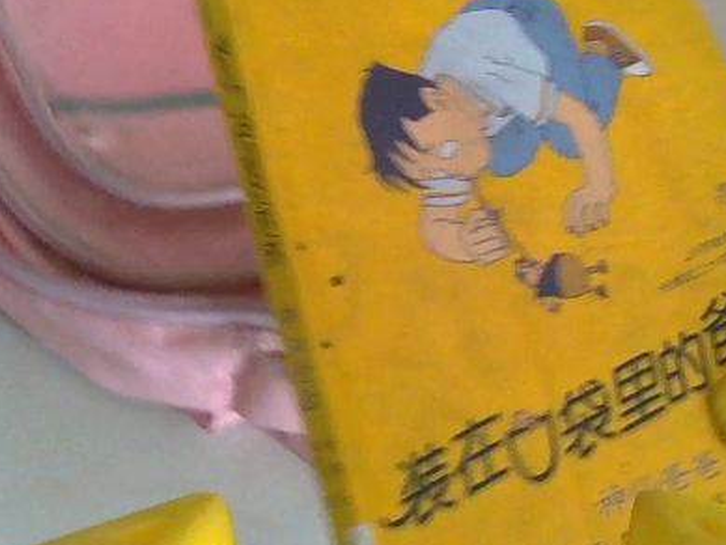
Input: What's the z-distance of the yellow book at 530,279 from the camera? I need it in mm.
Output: The camera is separated from the yellow book at 530,279 by 177 millimetres.
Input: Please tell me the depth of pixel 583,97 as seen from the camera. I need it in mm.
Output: The estimated depth of pixel 583,97 from the camera is 194 millimetres.
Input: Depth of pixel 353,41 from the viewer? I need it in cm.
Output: Looking through the camera, pixel 353,41 is about 18.3 centimetres away.
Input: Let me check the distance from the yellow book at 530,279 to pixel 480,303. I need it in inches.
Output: Measured point to point, the yellow book at 530,279 and pixel 480,303 are 0.6 inches apart.
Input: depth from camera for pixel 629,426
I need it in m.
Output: Relative to the camera, pixel 629,426 sits at a depth of 0.170 metres.
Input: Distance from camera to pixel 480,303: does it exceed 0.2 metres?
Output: No
